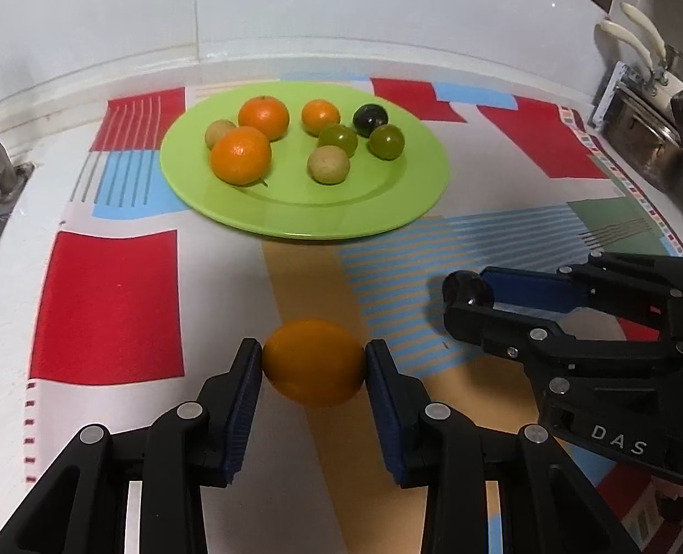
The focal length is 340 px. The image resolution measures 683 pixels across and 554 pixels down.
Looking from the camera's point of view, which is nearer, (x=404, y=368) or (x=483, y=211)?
(x=404, y=368)

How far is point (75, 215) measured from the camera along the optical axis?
0.162m

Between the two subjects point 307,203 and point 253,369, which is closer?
point 253,369

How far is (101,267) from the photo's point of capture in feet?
0.506

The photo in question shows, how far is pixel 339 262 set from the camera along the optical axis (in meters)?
0.188

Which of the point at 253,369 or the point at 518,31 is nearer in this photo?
the point at 253,369

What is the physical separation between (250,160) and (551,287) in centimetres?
18.2

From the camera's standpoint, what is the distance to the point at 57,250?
14.4cm

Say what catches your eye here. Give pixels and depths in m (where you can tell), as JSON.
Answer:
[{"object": "colourful patterned cloth", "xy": [108, 302], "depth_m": 0.145}, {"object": "steel holder", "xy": [647, 132]}]

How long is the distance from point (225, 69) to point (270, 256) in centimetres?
23.6

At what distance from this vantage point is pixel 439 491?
5.5 centimetres

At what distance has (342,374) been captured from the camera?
0.109 metres

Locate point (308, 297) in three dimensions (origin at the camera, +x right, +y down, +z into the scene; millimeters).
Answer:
(-17, 11, 172)

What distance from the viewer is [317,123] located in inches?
9.56

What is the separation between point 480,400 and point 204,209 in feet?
0.580

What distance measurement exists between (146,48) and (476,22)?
1.294ft

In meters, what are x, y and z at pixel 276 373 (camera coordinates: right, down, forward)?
(-0.022, 0.033, 0.111)

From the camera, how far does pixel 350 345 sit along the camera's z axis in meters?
0.114
